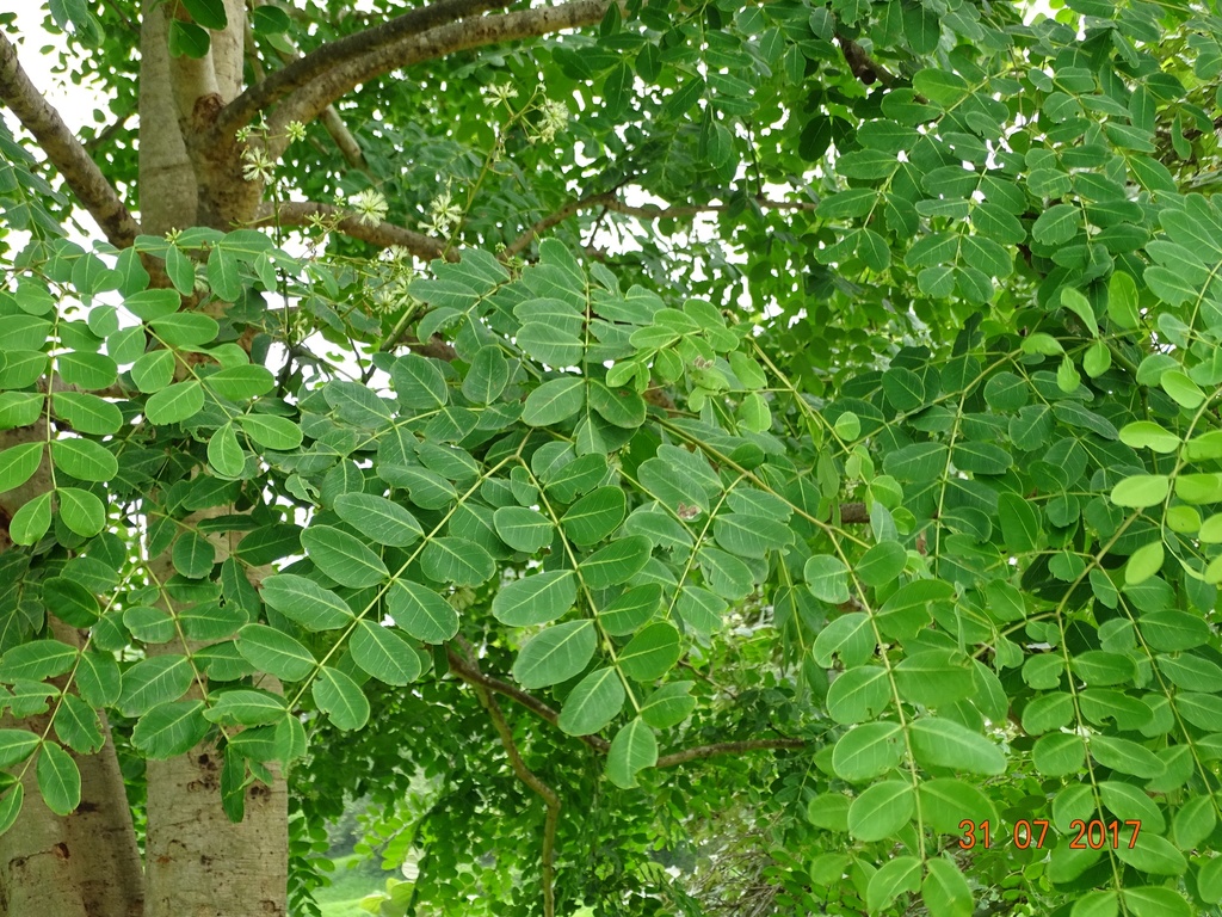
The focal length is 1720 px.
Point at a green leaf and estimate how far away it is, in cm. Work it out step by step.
Position in the image: (955, 748)
Endpoints: (909, 731), (1005, 764)
Apparent span = √((1005 − 909)² + (764 − 731)²) = 102 px
Physical span ≈ 3.8 cm
Depth = focal length × physical span ÷ apparent span = 1720 × 3.8 ÷ 102 = 64.1 cm
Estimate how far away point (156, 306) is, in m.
0.783
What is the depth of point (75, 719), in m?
0.750
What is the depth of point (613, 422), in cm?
75.4
